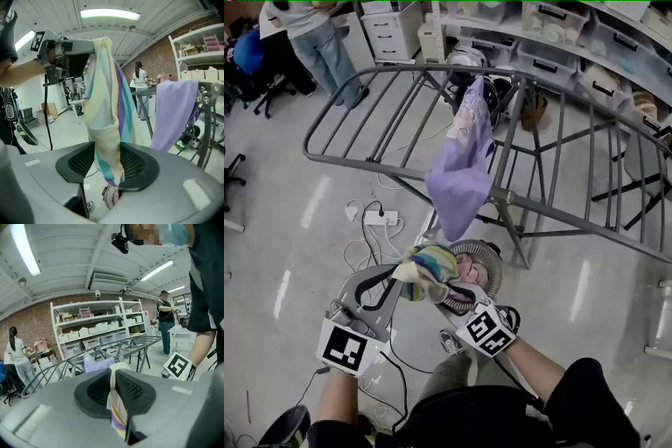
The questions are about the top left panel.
The spot at pixel (82, 123) is at a depth of 2.04 metres.
Looking at the spot at pixel (68, 145) and the spot at pixel (59, 109), what sits nearer the lens is the spot at pixel (68, 145).
The estimated distance from the spot at pixel (68, 145) to the spot at pixel (145, 98) is 2.08 metres.
Between the spot at pixel (148, 68) and the spot at pixel (145, 98), the one closer to the camera is the spot at pixel (145, 98).
From the spot at pixel (157, 98) to the spot at pixel (148, 68) it is 3.09 metres.
The real-world distance between the spot at pixel (160, 63) and the spot at pixel (59, 109) is approximately 5.63 metres.
Between the spot at pixel (160, 63) and the spot at pixel (157, 98), the one that lies farther from the camera is the spot at pixel (160, 63).
